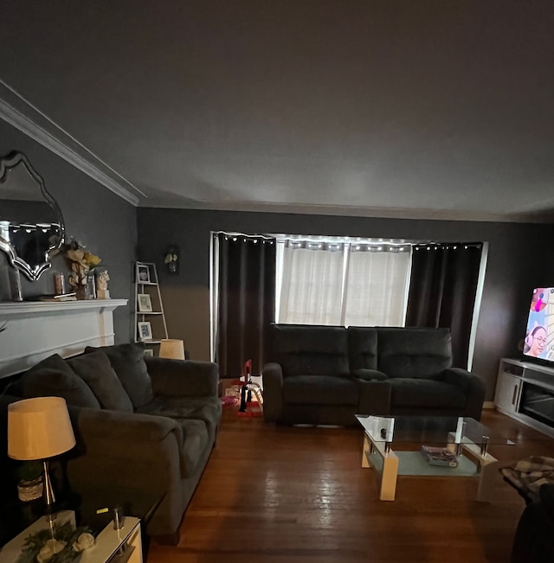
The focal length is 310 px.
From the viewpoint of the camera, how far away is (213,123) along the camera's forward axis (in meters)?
1.83

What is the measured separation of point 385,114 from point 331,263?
265 centimetres

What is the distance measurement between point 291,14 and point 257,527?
252 centimetres

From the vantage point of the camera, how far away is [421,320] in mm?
4211

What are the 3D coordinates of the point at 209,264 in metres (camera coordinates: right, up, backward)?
(-0.83, 0.21, -3.83)

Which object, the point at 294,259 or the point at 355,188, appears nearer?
the point at 355,188

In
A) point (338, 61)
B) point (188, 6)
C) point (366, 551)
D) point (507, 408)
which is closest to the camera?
point (188, 6)

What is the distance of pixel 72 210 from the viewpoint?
2.50 m

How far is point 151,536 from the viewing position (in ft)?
5.75

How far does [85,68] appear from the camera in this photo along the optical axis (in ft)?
4.58

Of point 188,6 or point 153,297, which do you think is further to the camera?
point 153,297

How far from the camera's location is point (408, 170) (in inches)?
98.2

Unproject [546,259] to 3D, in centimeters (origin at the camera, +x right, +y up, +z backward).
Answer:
(335, 27, -389)

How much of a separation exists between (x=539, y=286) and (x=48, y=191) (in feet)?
17.1

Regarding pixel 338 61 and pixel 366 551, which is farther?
pixel 366 551

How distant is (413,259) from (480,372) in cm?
166

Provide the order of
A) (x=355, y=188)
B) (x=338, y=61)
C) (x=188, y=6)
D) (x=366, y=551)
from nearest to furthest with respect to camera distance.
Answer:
(x=188, y=6)
(x=338, y=61)
(x=366, y=551)
(x=355, y=188)

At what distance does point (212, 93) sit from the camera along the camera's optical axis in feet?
5.07

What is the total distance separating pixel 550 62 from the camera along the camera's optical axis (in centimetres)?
125

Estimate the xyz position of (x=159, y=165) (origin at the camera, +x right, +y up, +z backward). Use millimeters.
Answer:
(-966, 956, -2580)

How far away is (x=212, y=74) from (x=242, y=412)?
10.3 ft

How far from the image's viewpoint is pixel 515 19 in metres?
1.06

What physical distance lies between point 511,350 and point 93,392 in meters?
4.59
